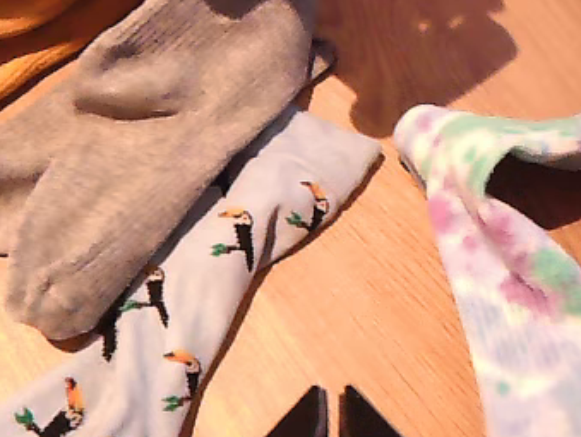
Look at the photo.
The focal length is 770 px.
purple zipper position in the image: not found
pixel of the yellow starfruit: not in frame
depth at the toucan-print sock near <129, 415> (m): 0.284
